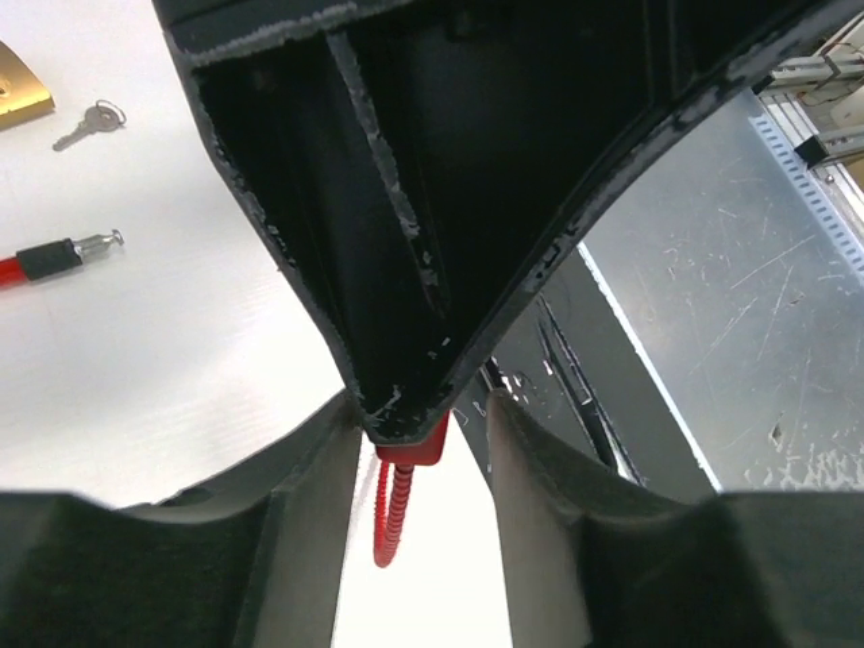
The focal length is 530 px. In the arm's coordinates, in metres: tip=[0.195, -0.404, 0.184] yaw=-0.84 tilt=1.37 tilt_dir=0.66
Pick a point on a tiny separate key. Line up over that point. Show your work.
Tiny separate key: pixel (103, 118)
Spot straight below the gripper: (421, 397)
Gap right in the image ≈ -0.163 m
Gap up in the image ≈ 0.218 m
Image right, in the arm's axes = (cos(yaw), sin(yaw)) = (cos(-0.84), sin(-0.84)) = (0.667, -0.745)
Image up, in the arm's axes = (-sin(yaw), cos(yaw)) = (0.745, 0.667)
Move = gap right × image right + gap up × image up = -0.163 × (0.667, -0.745) + 0.218 × (0.745, 0.667) = (0.054, 0.267) m
New position = tip + move = (0.195, -0.404) + (0.054, 0.267) = (0.249, -0.137) m
Distance to move = √(0.054² + 0.267²) = 0.272 m
Lined up before the move (within 0.02 m)? 0.272 ≥ 0.02, so no
